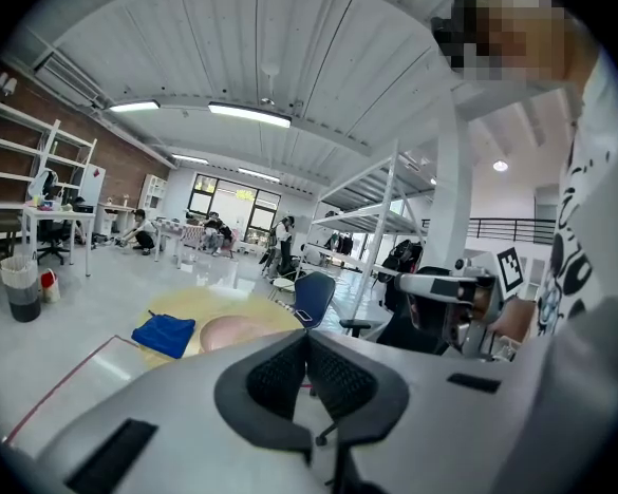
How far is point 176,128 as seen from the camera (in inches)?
102.75

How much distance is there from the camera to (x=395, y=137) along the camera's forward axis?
2.012 meters

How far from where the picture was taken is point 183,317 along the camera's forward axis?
0.413 meters

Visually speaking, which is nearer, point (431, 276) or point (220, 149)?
point (431, 276)

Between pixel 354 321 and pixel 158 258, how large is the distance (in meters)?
3.653

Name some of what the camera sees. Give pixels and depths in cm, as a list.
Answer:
- plate (236, 329): 46.6 cm

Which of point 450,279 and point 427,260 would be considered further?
point 427,260

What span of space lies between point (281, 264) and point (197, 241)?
75.39 inches

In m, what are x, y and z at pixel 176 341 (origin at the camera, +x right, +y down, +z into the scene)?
(-0.343, 0.245, 0.302)

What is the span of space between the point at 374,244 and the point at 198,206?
5.448m

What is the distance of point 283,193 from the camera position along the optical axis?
4.821 m

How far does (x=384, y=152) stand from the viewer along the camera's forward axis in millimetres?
2267

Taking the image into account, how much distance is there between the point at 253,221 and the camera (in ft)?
15.509

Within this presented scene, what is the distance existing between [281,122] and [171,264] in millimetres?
3112

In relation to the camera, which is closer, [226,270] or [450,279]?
[450,279]

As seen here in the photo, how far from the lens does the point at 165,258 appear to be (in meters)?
2.614

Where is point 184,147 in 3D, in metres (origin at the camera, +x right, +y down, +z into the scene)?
(-3.398, -2.802, 3.315)

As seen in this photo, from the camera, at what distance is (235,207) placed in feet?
15.393
